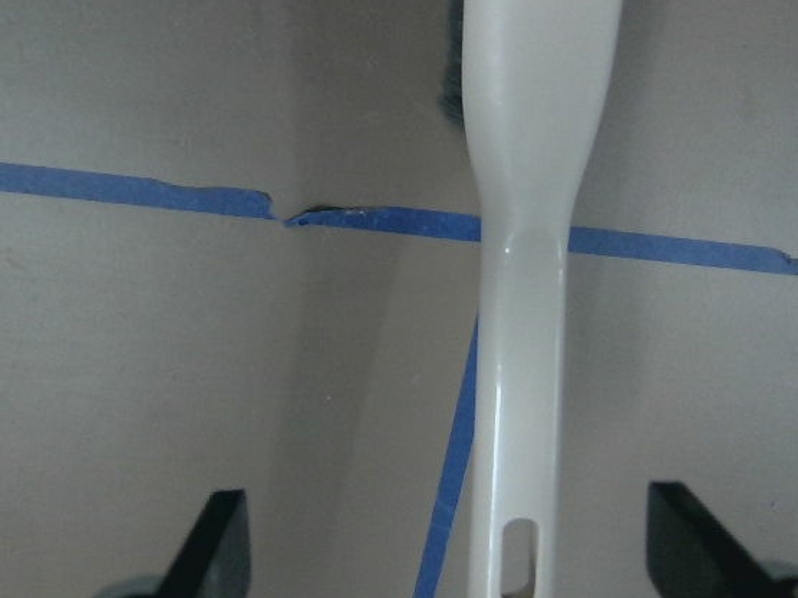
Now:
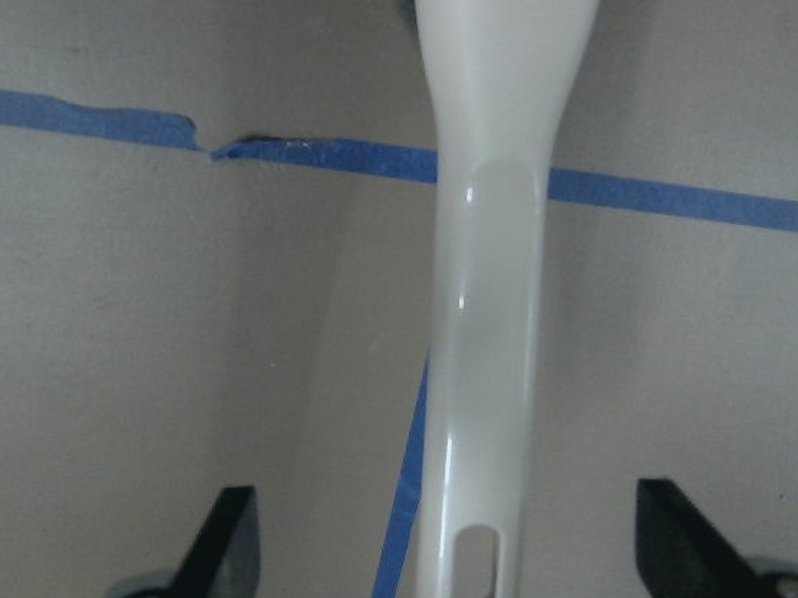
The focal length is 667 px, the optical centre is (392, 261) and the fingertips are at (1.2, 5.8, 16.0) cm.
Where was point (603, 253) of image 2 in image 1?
[609, 295]
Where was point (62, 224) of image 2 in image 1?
[157, 282]
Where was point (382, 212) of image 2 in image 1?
[423, 266]
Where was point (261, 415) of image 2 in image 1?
[318, 441]
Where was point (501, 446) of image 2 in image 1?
[537, 454]
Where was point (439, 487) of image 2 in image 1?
[491, 488]
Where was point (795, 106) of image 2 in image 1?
[762, 171]
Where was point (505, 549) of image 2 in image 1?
[543, 541]
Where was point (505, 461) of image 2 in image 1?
[540, 466]
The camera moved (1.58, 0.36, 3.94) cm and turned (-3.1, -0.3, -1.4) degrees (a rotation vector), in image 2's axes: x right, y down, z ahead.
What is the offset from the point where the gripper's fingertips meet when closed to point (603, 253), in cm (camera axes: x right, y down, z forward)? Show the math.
Match in image 1: (609, 295)
Lens distortion: small, but there's too little parallax to triangulate reliably
Estimated depth ≈ 21.0 cm
Right of the camera = (x − centre x) × depth ÷ focal length = (603 − 392) × 21.0 ÷ 667 = 6.6 cm
Down from the camera = (y − centre y) × depth ÷ focal length = (253 − 261) × 21.0 ÷ 667 = -0.3 cm
Offset = (right, down, depth) − fingertips = (6.6, -0.3, 21.0) − (1.2, 5.8, 16.0) = (5.4, -6.1, 5.0) cm
Between the fingers? no
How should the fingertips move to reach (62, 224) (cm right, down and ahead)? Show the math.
Match in image 1: (157, 282)
Lens distortion: small
Corrected for the turn = (157, 282) rotated by (3.1, 0.3, 1.4) degrees = (161, 240)
Disparity in x = 161 − 62 = 99 px
Pixels from centre = 161 − 392 = -231 px
Depth = (focal length × move right − pixels from centre × move ahead) ÷ disparity = (667 × 1.58 − (-231) × 3.94) ÷ 99 = (1053.86 − (-910.14)) ÷ 99 = 1964 ÷ 99 = 19.8 cm
Right of the camera = (x − centre x) × depth ÷ focal length = (62 − 392) × 19.8 ÷ 667 = -9.8 cm
Down from the camera = (y − centre y) × depth ÷ focal length = (224 − 261) × 19.8 ÷ 667 = -1.1 cm
Offset = (right, down, depth) − fingertips = (-9.8, -1.1, 19.8) − (1.2, 5.8, 16.0) = (-11.0, -6.9, 3.8) cm
Between the fingers? no
